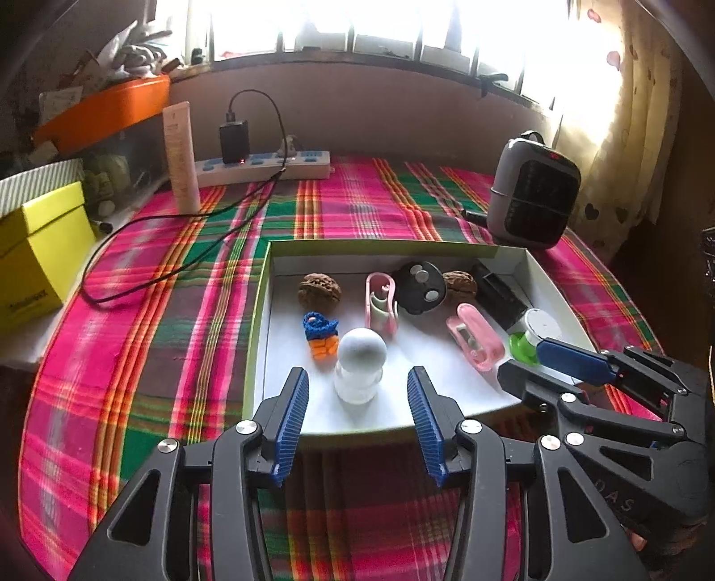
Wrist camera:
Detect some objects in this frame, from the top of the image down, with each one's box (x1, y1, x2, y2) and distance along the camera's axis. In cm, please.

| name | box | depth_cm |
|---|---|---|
| white plastic bottle | [163, 101, 200, 214] | 21.4 |
| gray portable speaker | [487, 131, 580, 249] | 24.9 |
| white power strip | [196, 151, 331, 187] | 36.5 |
| shallow white box | [244, 240, 595, 441] | 18.0 |
| black round object | [391, 261, 447, 315] | 20.5 |
| brown walnut | [443, 271, 477, 302] | 20.1 |
| pink plastic clip | [365, 273, 398, 335] | 19.1 |
| brown walnut | [298, 273, 341, 315] | 18.6 |
| pink plastic clip | [446, 303, 505, 372] | 16.8 |
| blue and orange toy | [303, 312, 339, 360] | 16.4 |
| white plastic bottle | [334, 328, 387, 405] | 14.0 |

